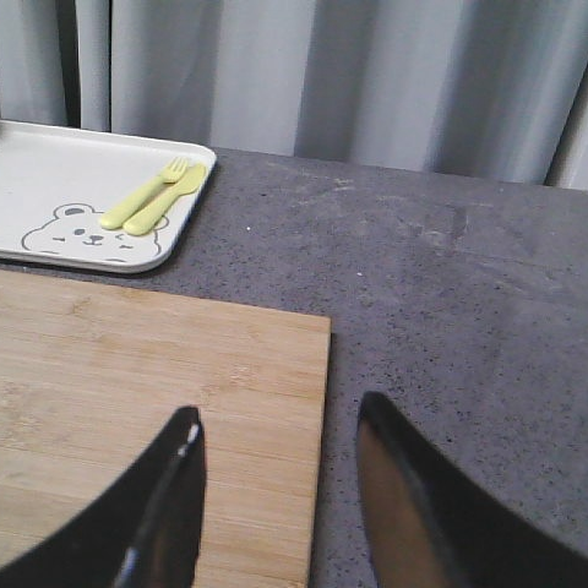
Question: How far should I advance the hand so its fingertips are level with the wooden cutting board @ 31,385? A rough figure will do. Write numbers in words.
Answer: Two hundred nine millimetres.

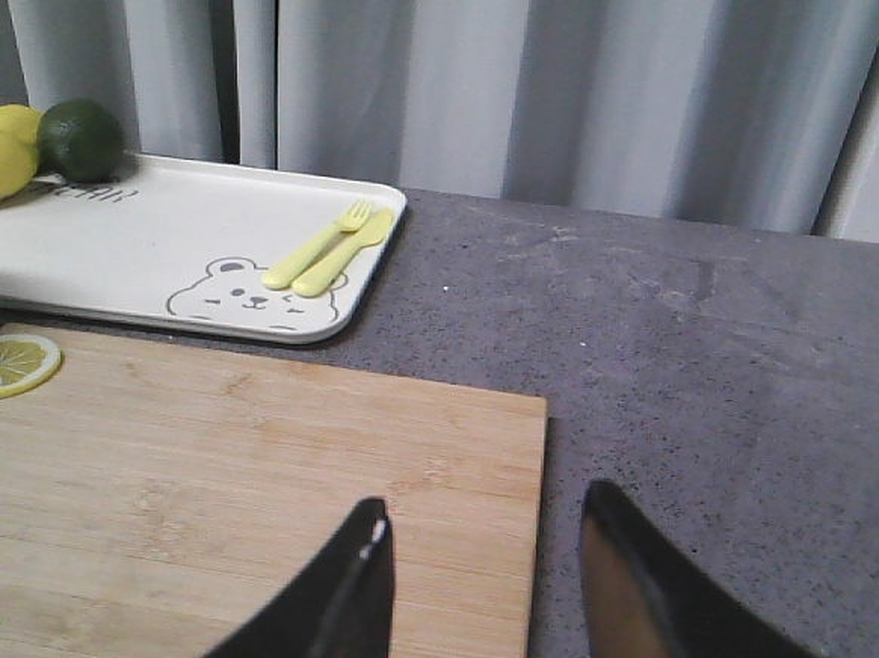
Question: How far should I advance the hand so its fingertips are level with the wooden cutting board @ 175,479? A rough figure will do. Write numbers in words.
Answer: Two hundred eight millimetres.

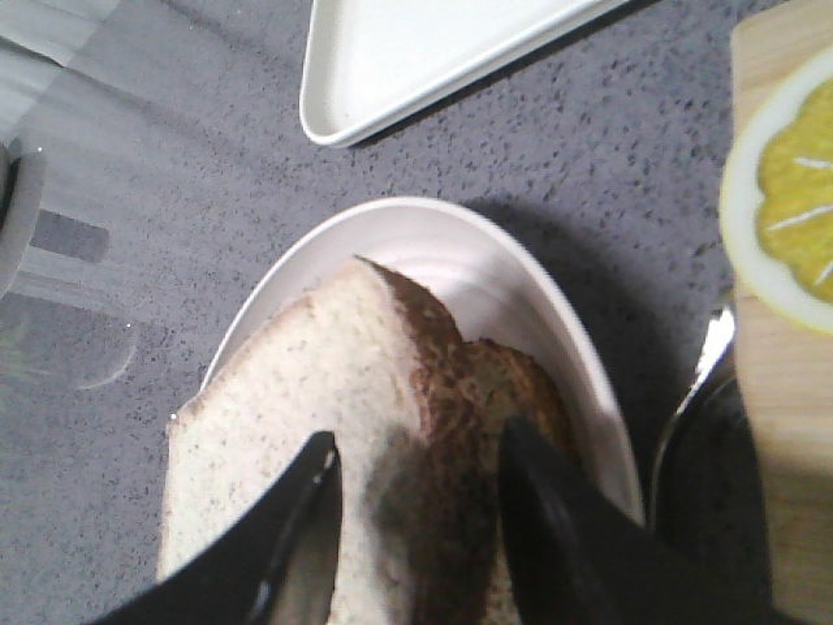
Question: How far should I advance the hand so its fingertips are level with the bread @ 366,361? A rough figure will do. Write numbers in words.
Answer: Eighteen millimetres.

